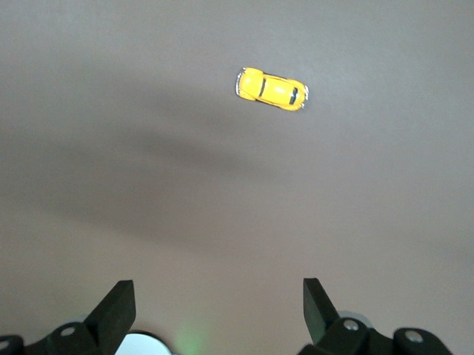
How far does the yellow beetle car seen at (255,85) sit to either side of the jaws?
Right: 3.8 centimetres.
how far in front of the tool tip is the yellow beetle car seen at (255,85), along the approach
27.5 centimetres.
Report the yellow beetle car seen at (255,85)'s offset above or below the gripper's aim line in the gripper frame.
Up: 16.5 centimetres.
